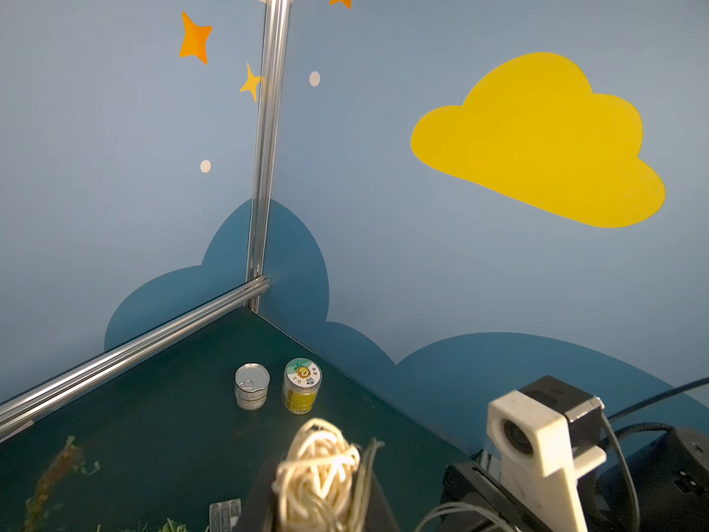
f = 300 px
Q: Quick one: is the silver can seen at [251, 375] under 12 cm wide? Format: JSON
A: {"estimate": true}
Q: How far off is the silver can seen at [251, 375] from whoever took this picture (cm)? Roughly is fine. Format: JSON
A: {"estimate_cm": 64}
